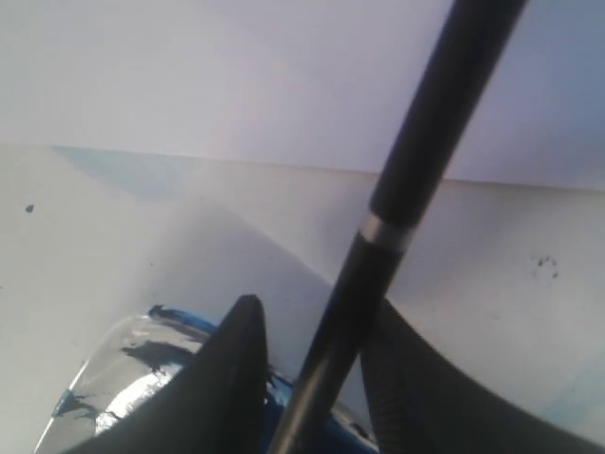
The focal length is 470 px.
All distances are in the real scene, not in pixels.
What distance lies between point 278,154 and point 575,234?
3.07 inches

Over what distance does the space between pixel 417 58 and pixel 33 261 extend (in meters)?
0.190

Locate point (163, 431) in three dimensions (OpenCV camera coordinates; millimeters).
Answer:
(-19, 28, 66)

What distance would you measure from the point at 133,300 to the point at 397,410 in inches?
5.62

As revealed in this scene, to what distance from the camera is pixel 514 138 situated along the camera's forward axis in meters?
0.106

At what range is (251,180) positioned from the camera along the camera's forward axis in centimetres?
14.4

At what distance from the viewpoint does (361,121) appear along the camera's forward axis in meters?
0.120

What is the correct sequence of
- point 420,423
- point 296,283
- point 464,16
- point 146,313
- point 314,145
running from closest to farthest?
point 420,423
point 464,16
point 314,145
point 296,283
point 146,313

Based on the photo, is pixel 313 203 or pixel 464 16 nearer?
pixel 464 16

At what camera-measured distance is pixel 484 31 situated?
9.9 centimetres

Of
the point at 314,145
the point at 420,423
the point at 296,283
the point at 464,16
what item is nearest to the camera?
the point at 420,423

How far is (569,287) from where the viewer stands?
11.4cm

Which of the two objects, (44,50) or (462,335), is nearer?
(462,335)

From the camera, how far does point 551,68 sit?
0.097m

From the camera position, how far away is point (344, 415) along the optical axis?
0.157 m

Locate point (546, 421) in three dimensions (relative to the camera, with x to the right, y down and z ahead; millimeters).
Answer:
(66, 53, 131)

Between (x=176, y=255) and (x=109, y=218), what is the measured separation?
1.25 inches

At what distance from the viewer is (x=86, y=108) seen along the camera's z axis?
0.163 meters

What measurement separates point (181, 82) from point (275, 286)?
71 millimetres

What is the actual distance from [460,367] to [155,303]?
0.379ft

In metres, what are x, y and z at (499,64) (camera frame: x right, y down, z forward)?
(0.043, -0.035, 0.101)

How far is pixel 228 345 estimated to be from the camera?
0.302 ft

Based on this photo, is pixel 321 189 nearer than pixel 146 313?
Yes
